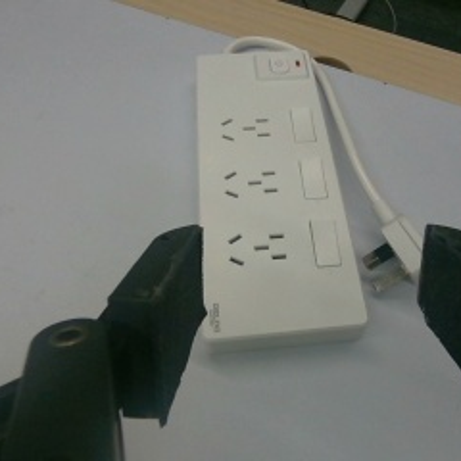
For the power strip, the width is eight centimetres.
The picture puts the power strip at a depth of twenty-two centimetres.
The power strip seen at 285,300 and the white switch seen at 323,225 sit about five centimetres from each other.
